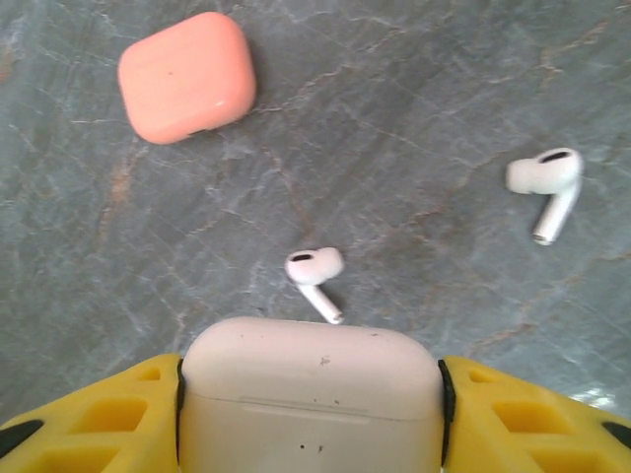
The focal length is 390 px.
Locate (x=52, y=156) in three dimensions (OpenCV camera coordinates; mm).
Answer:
(-142, -41, 203)

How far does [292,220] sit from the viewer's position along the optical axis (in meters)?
0.17

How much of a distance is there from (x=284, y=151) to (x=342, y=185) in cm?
3.0

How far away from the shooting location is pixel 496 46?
14.1 centimetres

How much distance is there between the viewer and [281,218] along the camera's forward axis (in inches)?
6.61

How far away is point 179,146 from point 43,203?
9.0 cm

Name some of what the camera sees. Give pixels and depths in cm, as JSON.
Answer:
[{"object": "white case", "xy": [311, 366], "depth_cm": 7.0}, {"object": "grey counter", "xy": [414, 89], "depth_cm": 15.0}, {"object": "pink case", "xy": [188, 78], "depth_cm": 15.4}]

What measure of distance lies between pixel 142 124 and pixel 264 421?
0.14 metres

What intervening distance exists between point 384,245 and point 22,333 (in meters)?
0.21

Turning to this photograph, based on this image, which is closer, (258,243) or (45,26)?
(258,243)

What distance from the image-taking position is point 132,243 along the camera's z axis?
19.1 cm

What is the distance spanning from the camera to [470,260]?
0.15m

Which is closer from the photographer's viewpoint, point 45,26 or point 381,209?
point 381,209

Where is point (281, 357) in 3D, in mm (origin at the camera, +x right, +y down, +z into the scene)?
(-7, 23, 72)

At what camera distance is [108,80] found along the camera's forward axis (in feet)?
0.62

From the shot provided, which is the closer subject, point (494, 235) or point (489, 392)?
point (489, 392)

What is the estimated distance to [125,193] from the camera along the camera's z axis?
0.19m

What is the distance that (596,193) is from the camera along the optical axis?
13.4 cm
